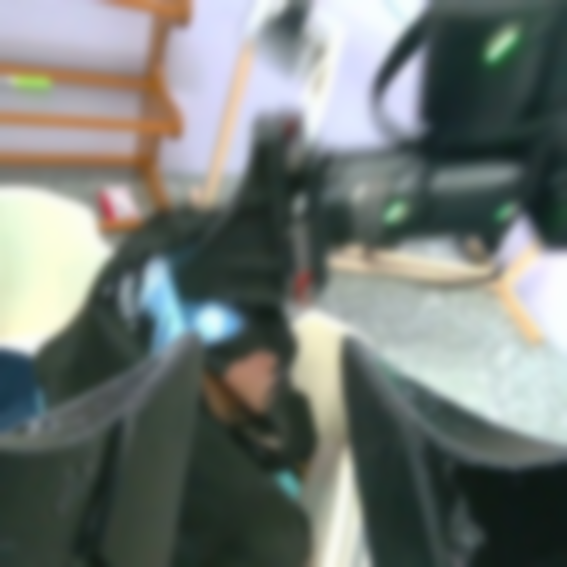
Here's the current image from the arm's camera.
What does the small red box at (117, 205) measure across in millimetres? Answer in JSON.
{"answer_mm": 46}
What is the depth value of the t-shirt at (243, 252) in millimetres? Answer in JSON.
{"answer_mm": 272}
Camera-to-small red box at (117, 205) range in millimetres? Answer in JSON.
{"answer_mm": 687}
